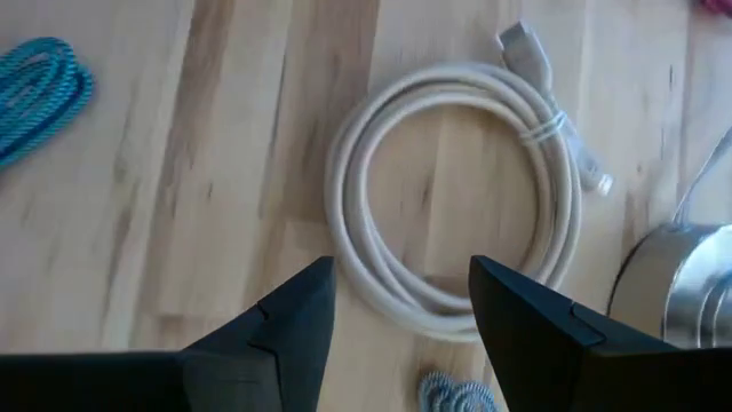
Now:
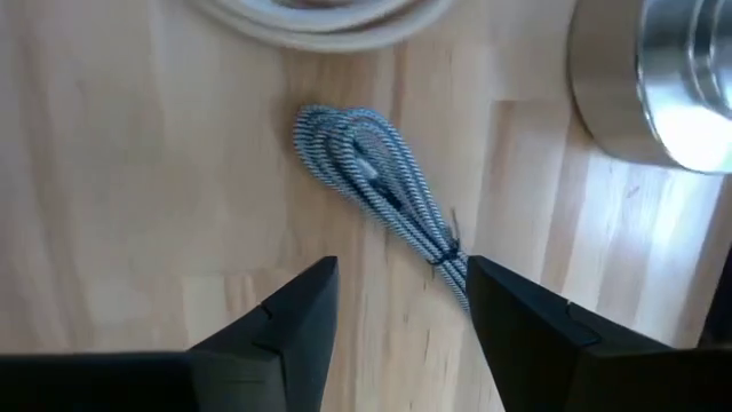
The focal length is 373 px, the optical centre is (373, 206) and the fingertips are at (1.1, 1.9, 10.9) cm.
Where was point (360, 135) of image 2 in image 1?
[467, 402]
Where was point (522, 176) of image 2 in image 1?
out of view
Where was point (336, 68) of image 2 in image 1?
[448, 347]
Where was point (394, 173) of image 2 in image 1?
out of view
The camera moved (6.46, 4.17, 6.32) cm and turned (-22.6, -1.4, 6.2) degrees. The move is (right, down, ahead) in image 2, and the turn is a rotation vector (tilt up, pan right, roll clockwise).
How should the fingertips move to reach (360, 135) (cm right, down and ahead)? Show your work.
In image 1: (467, 402)
Lens distortion: small
Without the rotation = (467, 402) rotated by (22.6, 1.4, -6.2) degrees = (477, 230)
Parallax in x = 477 - 360 = 117 px
Pixels from centre = 477 - 373 = 104 px
Depth = (focal length × move right - pixels from centre × move ahead) / parallax = (373 × 6.46 - 104 × 6.32) / 117 = (2409.58 - 657.28) / 117 = 1752.3 / 117 = 15.0 cm
Right of the camera = (x - centre x) × depth / focal length = (360 - 373) × 15.0 / 373 = -0.5 cm
Down from the camera = (y - centre y) × depth / focal length = (135 - 206) × 15.0 / 373 = -2.9 cm
Offset = (right, down, depth) - fingertips = (-0.5, -2.9, 15.0) - (1.1, 1.9, 10.9) = (-1.6, -4.8, 4.1) cm
Would the fingertips close on that exact spot? no
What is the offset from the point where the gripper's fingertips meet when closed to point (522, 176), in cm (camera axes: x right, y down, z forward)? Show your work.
In image 1: out of view, so can't triangulate
Estimated depth ≈ 18.0 cm
Right of the camera = (x - centre x) × depth / focal length = (522 - 373) × 18.0 / 373 = 7.2 cm
Down from the camera = (y - centre y) × depth / focal length = (176 - 206) × 18.0 / 373 = -1.4 cm
Offset = (right, down, depth) - fingertips = (7.2, -1.4, 18.0) - (1.1, 1.9, 10.9) = (6.1, -3.3, 7.1) cm
Would the fingertips close on that exact spot? no
